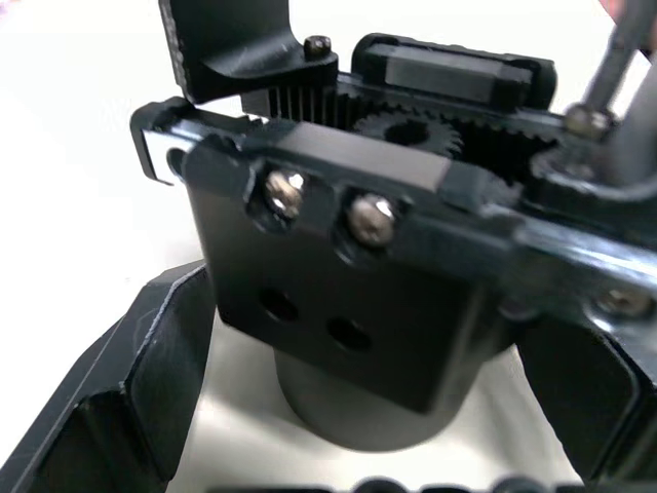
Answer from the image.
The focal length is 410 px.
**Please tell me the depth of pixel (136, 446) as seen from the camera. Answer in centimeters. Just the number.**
6.1

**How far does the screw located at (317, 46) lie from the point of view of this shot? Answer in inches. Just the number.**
2.6

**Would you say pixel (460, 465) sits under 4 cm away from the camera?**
no

